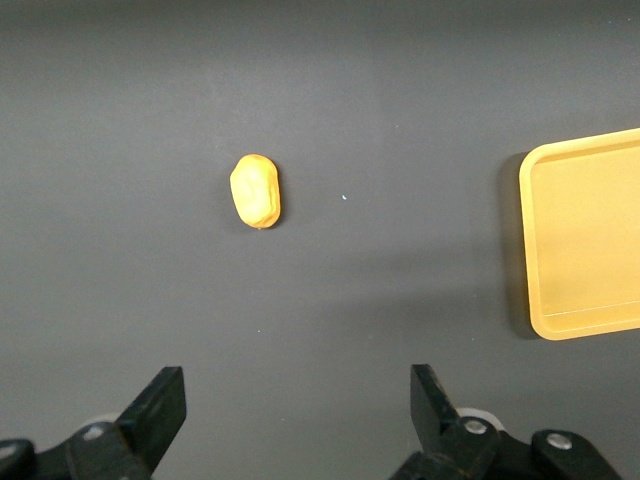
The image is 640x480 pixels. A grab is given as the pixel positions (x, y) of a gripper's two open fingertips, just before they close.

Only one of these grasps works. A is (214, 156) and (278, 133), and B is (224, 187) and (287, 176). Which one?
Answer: B

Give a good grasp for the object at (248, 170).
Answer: [[228, 197], [287, 187]]

